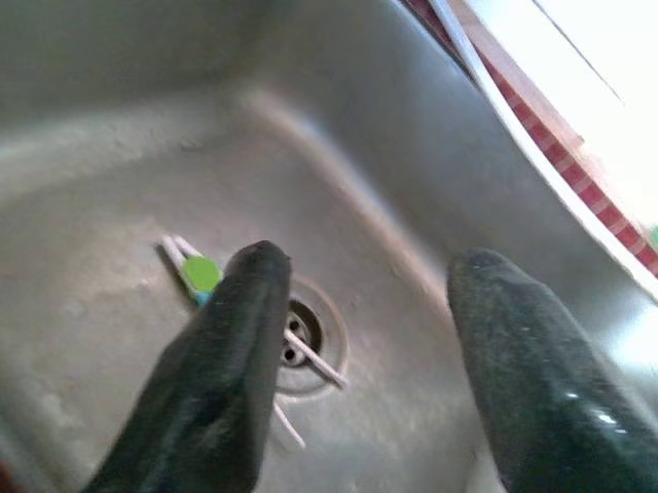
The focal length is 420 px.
In three-dimensional space, how far apart are the drain @ [293, 354] and the green clip @ [200, 273] in inches?
3.5
Quick sanity check: the green clip @ [200, 273] more than 5.6 in out from the camera? Write 1 for yes and 0 for no.
1
Say the depth of the drain @ [293, 354]. Answer in inches.
11.9
Checking: how far is point [417, 374] from point [78, 336] in inches?
10.0
